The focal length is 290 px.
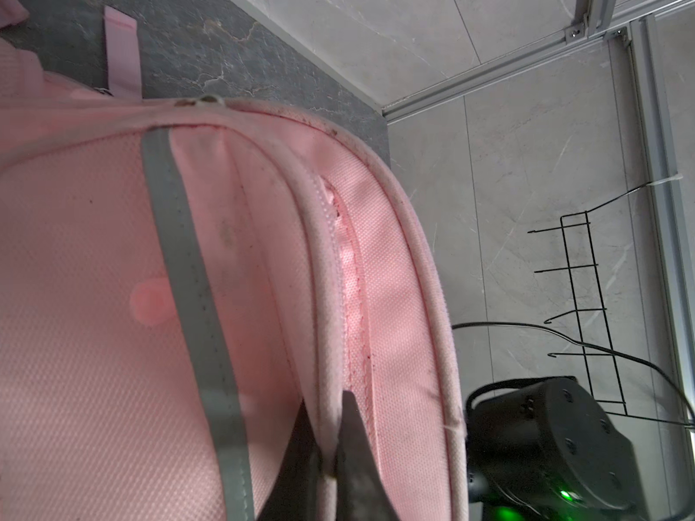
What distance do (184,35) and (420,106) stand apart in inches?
22.59

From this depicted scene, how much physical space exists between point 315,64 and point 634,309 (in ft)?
2.34

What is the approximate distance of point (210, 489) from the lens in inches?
4.08

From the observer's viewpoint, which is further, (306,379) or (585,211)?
(585,211)

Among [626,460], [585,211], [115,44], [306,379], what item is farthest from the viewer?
[585,211]

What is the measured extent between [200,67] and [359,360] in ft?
1.22

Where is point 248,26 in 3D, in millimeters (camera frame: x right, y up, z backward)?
(-141, 310, -390)

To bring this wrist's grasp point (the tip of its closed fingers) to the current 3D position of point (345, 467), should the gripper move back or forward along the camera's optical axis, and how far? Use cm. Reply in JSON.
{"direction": "back", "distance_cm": 3.1}

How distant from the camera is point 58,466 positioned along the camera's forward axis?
0.327ft

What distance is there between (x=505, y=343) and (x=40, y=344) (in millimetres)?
757

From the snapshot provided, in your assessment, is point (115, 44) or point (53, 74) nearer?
point (53, 74)

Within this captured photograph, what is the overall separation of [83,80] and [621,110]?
80.4 cm

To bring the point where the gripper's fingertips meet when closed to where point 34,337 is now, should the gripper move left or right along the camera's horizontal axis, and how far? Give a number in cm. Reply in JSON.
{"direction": "left", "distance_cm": 10.7}

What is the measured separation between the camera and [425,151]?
76.1 centimetres

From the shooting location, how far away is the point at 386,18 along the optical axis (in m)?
0.48

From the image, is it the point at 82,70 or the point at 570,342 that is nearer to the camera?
the point at 82,70

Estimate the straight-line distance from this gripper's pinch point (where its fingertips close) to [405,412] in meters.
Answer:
0.04

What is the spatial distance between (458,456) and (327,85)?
571mm

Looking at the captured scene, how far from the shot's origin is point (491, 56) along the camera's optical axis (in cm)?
61.7

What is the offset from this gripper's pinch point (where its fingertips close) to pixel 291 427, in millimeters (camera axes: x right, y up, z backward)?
(-12, -5, -2)

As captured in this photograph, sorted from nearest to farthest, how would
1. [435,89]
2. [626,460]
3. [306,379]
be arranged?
[306,379] < [626,460] < [435,89]

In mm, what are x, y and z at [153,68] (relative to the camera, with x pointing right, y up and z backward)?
(-202, 187, -282)

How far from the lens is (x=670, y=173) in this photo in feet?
1.67

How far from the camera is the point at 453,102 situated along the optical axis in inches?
28.12

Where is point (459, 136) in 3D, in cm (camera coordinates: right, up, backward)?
(26.9, 28.1, -71.2)

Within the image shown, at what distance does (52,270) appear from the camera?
0.10m

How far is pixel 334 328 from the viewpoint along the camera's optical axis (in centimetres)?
8.4
